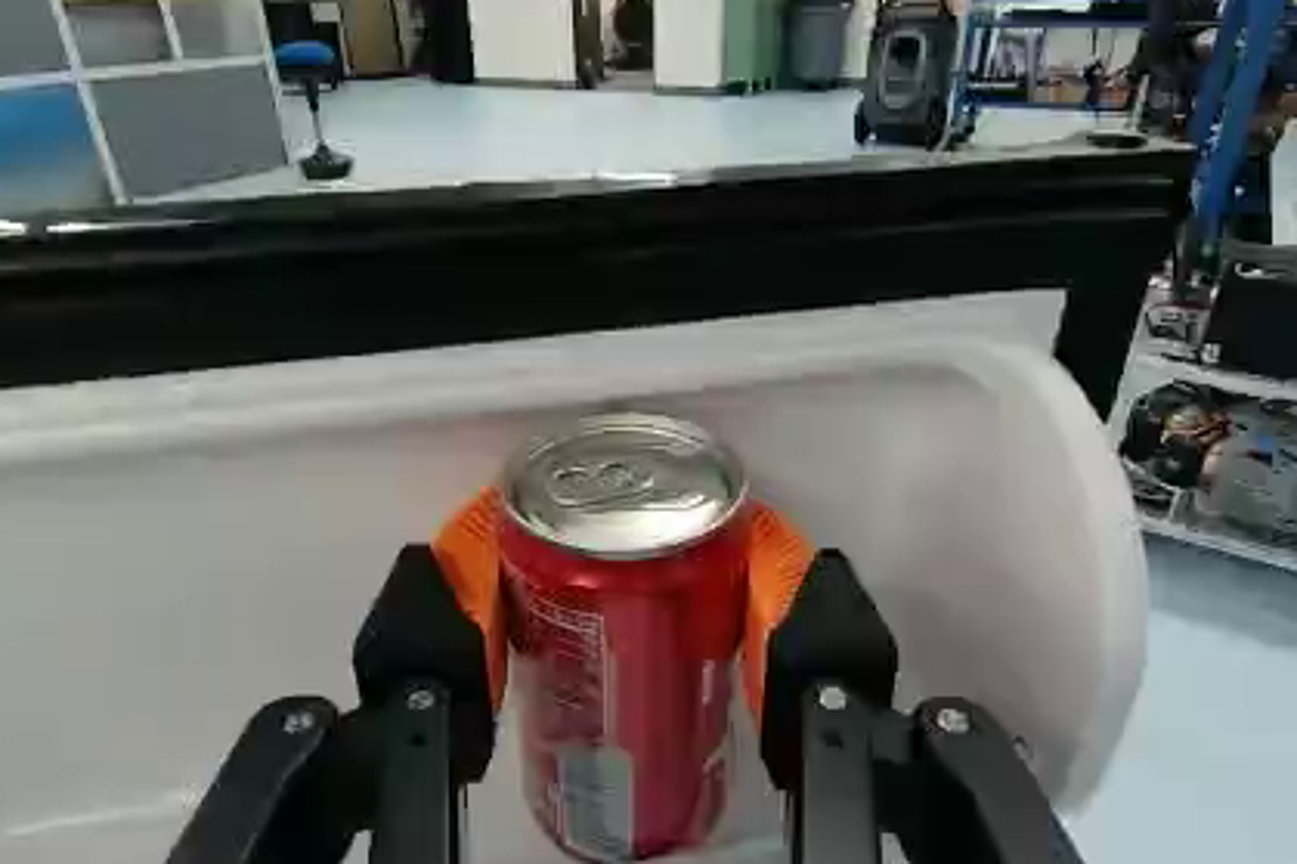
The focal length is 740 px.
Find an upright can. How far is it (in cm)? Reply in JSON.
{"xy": [626, 689], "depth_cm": 15.3}
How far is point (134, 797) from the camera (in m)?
0.209
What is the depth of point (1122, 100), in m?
3.866
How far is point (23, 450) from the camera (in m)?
0.155
